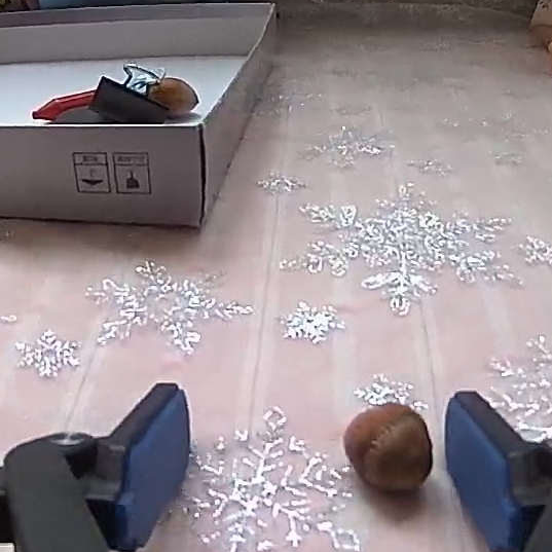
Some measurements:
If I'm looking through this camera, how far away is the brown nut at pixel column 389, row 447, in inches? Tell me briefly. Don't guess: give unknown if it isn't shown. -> About 5.9 inches from the camera.
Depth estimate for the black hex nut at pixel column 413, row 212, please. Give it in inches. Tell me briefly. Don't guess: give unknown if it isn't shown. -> unknown
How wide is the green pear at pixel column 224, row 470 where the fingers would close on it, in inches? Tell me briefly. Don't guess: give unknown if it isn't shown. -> unknown
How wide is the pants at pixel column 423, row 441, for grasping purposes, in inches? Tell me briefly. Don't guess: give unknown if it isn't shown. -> unknown
